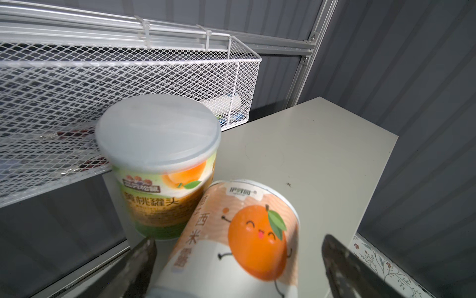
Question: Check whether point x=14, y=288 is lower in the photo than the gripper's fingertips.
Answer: Yes.

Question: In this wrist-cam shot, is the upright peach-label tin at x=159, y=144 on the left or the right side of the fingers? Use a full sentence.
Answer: Relative to the gripper, the upright peach-label tin at x=159, y=144 is on the left.

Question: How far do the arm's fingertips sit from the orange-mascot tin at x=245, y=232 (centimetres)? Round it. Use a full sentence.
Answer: Distance from the claw tips to the orange-mascot tin at x=245, y=232 is estimated at 2 cm.

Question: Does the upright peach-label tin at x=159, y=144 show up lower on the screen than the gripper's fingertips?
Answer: No.

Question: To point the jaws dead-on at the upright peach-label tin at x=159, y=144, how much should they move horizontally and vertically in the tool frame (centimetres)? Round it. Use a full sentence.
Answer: It's 4 cm to the left and 5 cm up in the gripper's frame.

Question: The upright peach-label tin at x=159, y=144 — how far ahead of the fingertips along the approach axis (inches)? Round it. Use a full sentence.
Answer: Along the tool axis, the upright peach-label tin at x=159, y=144 sits beyond the tool tip by 1 in.

